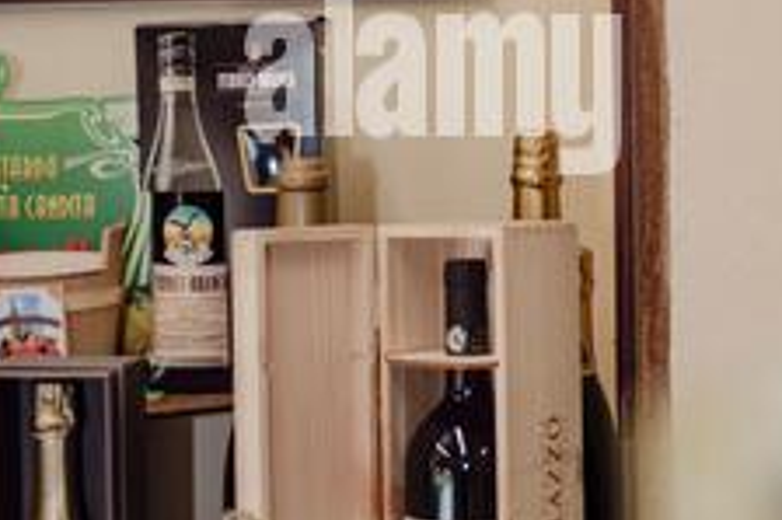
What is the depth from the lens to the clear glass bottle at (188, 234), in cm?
139.5
